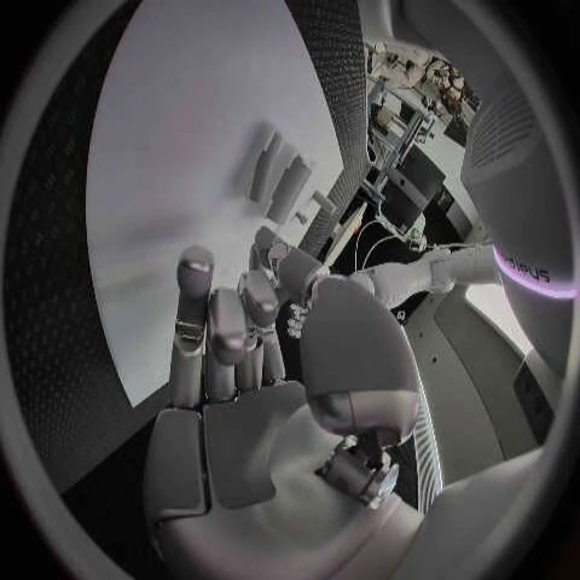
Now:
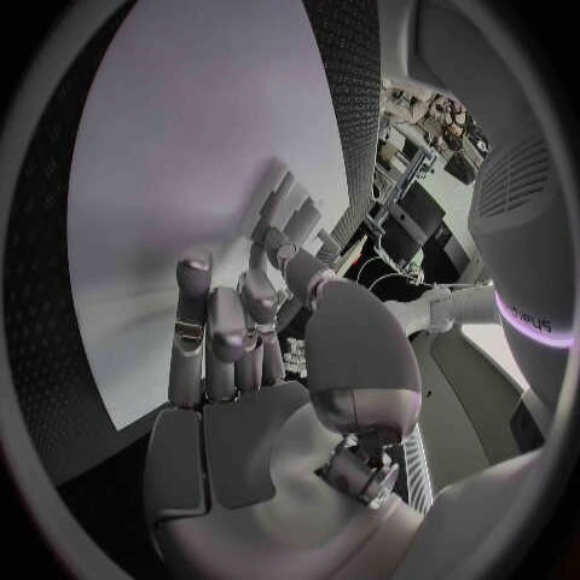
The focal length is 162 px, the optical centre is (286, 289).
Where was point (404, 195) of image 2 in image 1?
[402, 159]
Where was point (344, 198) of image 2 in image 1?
[338, 161]
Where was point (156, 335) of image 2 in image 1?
[164, 302]
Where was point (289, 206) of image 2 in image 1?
[280, 164]
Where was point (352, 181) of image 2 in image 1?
[344, 145]
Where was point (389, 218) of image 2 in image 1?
[389, 183]
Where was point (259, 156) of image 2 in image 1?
[248, 122]
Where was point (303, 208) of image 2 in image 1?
[294, 165]
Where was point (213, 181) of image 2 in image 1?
[208, 148]
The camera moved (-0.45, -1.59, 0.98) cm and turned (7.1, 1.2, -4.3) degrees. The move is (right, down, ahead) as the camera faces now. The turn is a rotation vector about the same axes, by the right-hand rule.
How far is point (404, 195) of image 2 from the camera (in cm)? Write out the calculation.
Match in image 1: (402, 159)
Lens distortion: too large to triangulate
Depth ~ 98.3 cm
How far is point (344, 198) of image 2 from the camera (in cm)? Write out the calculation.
Match in image 1: (338, 161)
Lens distortion: too large to triangulate
Depth ~ 28.1 cm
